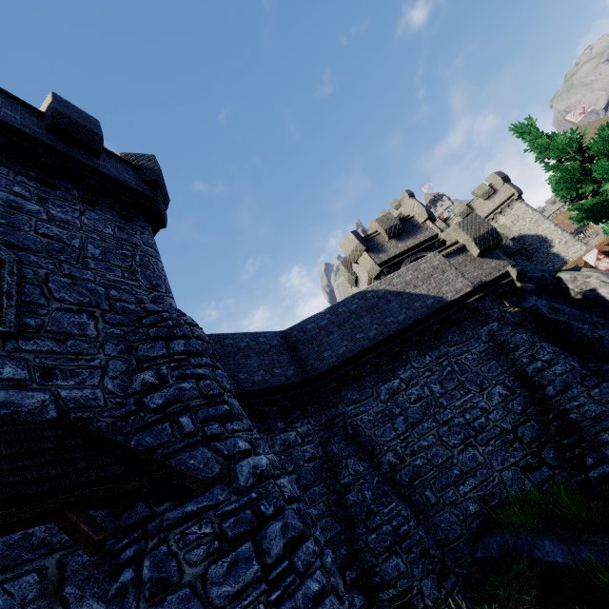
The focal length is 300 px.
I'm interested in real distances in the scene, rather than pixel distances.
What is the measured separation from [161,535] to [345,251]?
18.8 meters

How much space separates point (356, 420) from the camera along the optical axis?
38.5 ft

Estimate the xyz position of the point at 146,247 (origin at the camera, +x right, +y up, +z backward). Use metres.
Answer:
(-4.75, 1.70, -9.12)

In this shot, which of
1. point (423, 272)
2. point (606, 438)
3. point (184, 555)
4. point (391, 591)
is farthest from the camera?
point (423, 272)

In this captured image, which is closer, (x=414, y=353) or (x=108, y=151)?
(x=108, y=151)

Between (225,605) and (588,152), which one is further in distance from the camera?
(588,152)

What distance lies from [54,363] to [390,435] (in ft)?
34.1

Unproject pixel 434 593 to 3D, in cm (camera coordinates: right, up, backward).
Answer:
(333, -740, -780)

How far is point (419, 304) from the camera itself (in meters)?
13.3

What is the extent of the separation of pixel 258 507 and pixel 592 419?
11235 millimetres

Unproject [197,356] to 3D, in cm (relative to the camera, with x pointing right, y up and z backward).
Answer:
(-250, -121, -711)

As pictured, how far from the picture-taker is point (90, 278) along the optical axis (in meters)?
6.80

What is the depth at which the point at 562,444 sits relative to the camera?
10.4 meters

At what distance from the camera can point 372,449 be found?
36.6 ft

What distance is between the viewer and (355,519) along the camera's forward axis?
30.4 ft

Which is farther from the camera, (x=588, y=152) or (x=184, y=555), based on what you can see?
(x=588, y=152)

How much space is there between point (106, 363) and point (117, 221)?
17.0ft

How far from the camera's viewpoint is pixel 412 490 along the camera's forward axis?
34.0 ft

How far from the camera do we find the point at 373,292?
13.9 meters

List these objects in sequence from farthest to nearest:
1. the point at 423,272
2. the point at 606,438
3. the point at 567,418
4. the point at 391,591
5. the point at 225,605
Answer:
the point at 423,272
the point at 567,418
the point at 606,438
the point at 391,591
the point at 225,605

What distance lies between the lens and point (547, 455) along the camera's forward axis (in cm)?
1035

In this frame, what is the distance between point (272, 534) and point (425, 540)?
265 inches

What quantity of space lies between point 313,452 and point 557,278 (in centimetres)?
1318
